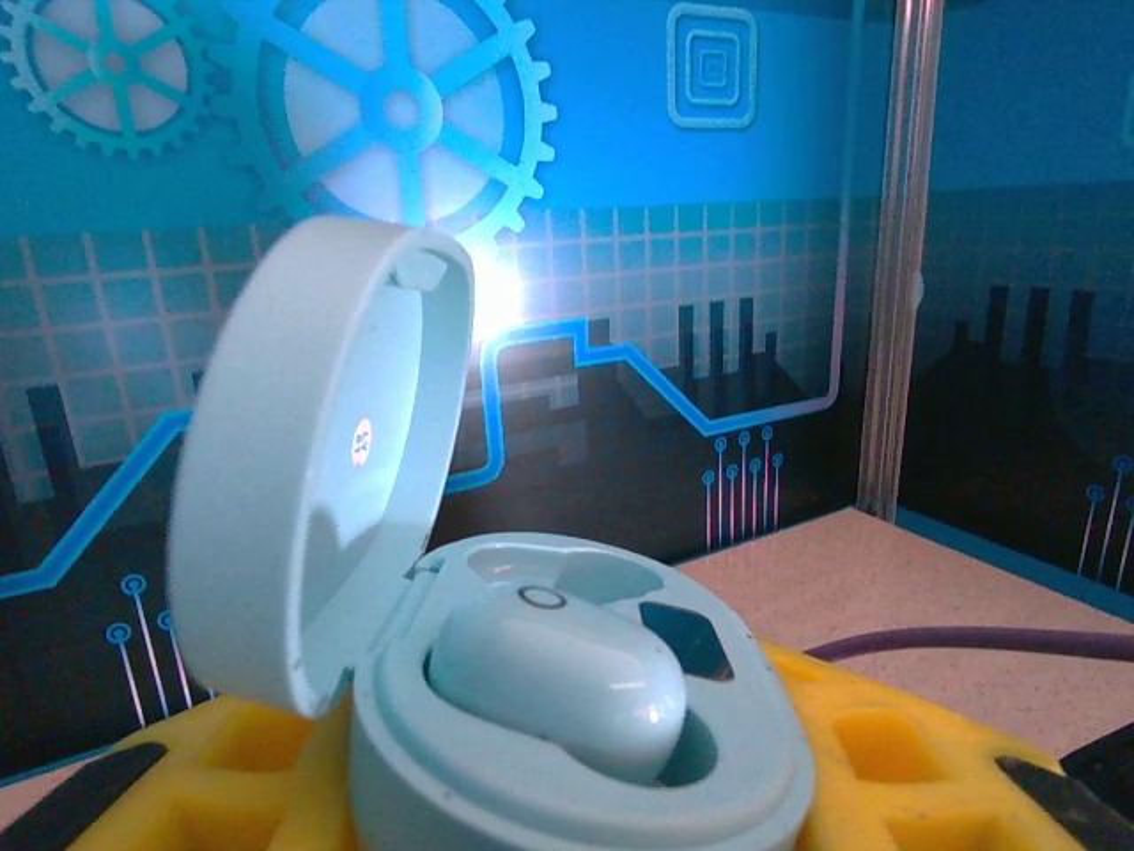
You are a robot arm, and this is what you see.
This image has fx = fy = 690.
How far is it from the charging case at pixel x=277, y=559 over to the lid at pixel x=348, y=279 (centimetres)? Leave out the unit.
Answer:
2.0
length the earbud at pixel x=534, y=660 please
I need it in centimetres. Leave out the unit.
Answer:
2.1
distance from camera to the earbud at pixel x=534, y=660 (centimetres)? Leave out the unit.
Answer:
5.4
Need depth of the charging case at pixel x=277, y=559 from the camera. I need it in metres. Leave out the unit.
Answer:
0.046
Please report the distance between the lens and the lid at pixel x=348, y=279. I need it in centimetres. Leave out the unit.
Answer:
4.8
